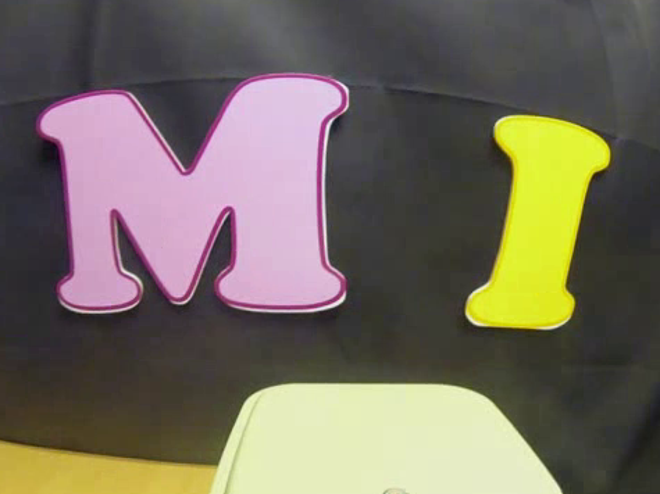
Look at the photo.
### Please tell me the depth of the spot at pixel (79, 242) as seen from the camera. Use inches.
Along the camera's viewing axis, the spot at pixel (79, 242) is 18.4 inches out.

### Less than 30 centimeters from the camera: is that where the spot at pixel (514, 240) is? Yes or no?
No

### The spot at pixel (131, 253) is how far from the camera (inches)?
In camera coordinates, the spot at pixel (131, 253) has a depth of 18.8 inches.

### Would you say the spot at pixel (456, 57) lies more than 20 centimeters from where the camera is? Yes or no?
Yes

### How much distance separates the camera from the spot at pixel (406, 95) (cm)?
The estimated depth of the spot at pixel (406, 95) from the camera is 46.1 centimeters.

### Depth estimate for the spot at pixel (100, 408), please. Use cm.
Looking through the camera, the spot at pixel (100, 408) is about 55.9 centimeters away.

